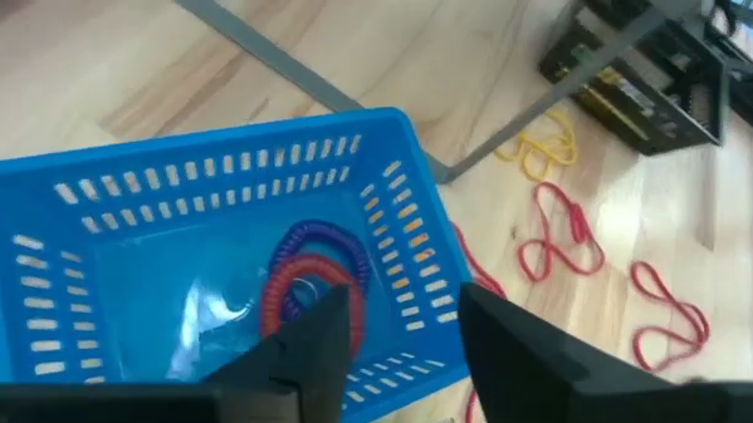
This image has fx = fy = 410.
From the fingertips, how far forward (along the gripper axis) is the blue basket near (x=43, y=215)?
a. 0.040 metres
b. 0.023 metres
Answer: a.
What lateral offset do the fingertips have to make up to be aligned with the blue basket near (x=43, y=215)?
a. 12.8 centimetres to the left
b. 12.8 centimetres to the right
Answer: a.
